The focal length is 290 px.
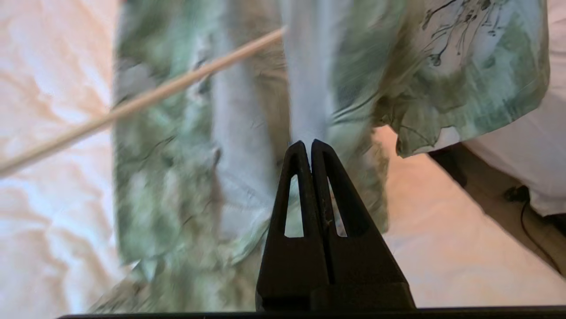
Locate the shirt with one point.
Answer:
(177, 177)

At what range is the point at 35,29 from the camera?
49.4 centimetres

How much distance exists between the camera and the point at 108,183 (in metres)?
0.355

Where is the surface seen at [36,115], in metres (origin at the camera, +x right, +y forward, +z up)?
(-0.349, 0.400, 0.064)

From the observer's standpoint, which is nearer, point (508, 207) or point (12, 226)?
point (12, 226)

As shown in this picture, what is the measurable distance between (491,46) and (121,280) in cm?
37.8

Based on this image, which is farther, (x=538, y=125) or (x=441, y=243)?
(x=538, y=125)

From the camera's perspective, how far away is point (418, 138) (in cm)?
21.9

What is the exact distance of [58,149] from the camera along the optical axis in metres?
0.374

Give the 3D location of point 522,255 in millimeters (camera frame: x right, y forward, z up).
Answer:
(309, 357, -122)

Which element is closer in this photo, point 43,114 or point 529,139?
point 43,114

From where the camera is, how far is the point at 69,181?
1.152ft

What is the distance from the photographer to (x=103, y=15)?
0.537 meters

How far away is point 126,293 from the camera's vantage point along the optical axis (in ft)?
0.952

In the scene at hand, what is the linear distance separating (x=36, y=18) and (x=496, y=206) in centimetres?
147.1

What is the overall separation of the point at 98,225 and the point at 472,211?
1.555ft

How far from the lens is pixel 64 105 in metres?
0.415

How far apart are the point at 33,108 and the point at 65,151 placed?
3.95 inches
